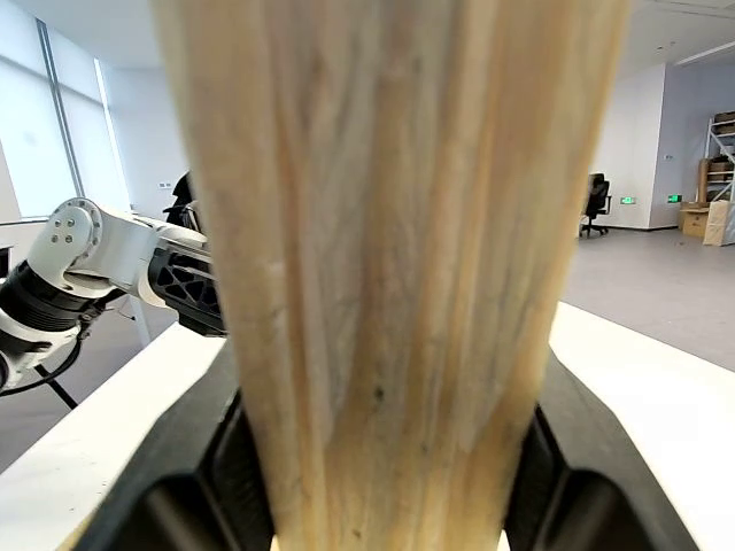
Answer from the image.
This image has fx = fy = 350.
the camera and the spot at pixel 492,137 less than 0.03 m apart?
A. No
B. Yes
A.
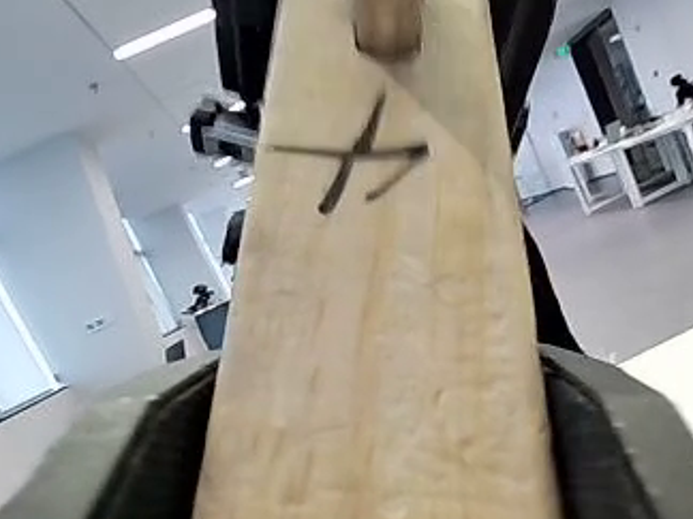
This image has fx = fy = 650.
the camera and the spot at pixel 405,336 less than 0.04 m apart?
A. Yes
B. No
B.
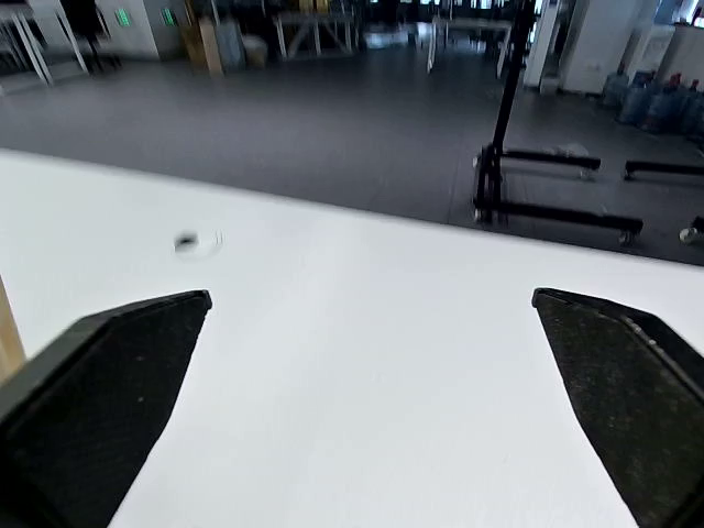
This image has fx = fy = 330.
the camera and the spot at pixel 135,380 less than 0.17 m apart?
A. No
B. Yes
B.
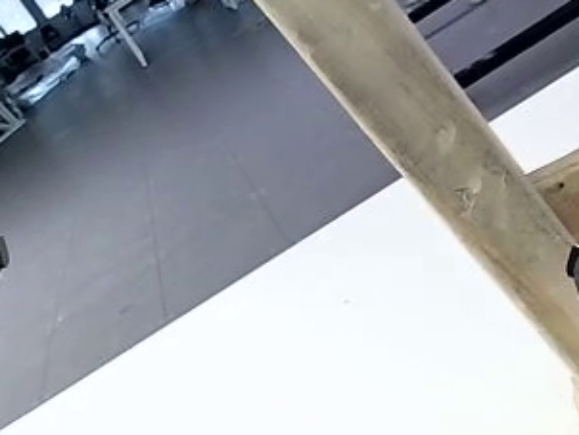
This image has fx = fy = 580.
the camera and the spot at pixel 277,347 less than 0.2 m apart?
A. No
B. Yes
A.
